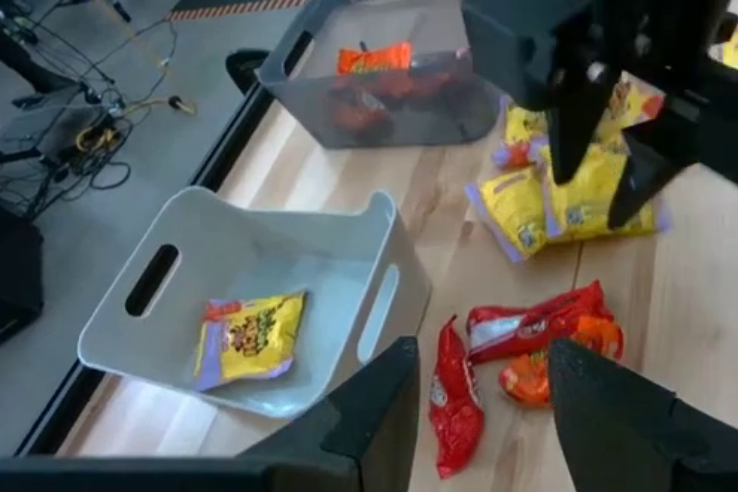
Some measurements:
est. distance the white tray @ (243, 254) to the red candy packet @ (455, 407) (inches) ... 8.9
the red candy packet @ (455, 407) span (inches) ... 3.0
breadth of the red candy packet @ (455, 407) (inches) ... 1.0
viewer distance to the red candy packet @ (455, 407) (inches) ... 10.4
